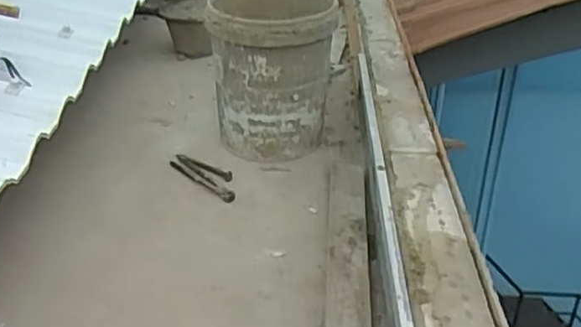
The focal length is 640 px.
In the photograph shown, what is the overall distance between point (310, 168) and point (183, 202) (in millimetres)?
303

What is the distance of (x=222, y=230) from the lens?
1.342 m

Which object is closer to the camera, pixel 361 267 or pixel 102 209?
pixel 361 267

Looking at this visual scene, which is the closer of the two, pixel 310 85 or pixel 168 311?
pixel 168 311

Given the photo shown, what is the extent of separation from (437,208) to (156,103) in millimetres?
912

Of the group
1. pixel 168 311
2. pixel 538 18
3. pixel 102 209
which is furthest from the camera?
pixel 538 18

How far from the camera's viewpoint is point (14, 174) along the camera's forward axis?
3.645ft

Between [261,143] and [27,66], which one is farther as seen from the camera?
[261,143]

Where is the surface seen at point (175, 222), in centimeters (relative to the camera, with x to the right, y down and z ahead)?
(-24.9, 12.8, 138.8)

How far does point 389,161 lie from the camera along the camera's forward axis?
124.6cm

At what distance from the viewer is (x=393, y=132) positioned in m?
1.348

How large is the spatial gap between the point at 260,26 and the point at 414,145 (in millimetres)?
398

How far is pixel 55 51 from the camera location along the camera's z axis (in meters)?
1.470

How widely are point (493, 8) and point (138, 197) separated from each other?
1866mm

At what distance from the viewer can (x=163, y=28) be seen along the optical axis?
2013mm

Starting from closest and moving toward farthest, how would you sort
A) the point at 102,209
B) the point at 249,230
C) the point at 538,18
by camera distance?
the point at 249,230 → the point at 102,209 → the point at 538,18

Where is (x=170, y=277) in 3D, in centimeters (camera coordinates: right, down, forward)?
(-22.8, 21.8, 122.5)

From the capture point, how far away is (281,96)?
143.2 cm

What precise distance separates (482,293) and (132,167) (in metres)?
0.947

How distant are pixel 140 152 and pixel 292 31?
1.743 ft

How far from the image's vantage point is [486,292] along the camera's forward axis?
0.944m

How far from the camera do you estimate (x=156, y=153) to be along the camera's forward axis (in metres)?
1.594

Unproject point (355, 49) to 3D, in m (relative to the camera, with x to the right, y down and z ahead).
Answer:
(0.197, -0.351, 1.965)
